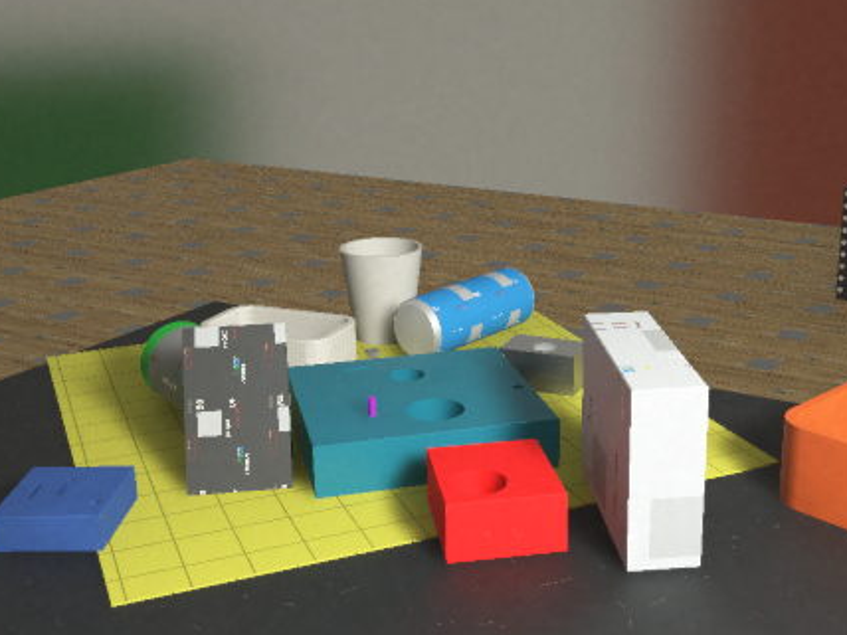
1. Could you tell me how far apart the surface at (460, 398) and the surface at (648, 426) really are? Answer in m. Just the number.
0.212
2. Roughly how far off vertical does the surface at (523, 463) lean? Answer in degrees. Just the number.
90
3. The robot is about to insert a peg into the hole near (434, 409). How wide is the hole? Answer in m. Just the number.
0.040
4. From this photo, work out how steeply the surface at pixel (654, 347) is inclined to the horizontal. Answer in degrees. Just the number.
0
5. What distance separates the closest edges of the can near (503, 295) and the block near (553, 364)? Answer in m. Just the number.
0.056
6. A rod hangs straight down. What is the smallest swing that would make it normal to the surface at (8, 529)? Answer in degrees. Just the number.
90
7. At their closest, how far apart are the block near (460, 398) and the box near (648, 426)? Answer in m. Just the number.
0.015
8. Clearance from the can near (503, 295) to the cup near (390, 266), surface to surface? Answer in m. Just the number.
0.012
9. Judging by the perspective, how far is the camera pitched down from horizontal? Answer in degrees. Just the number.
17
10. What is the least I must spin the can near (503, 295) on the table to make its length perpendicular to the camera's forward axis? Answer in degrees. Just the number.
48
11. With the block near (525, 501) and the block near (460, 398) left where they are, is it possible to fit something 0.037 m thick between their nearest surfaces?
No.
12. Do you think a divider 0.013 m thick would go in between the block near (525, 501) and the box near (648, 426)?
Yes.
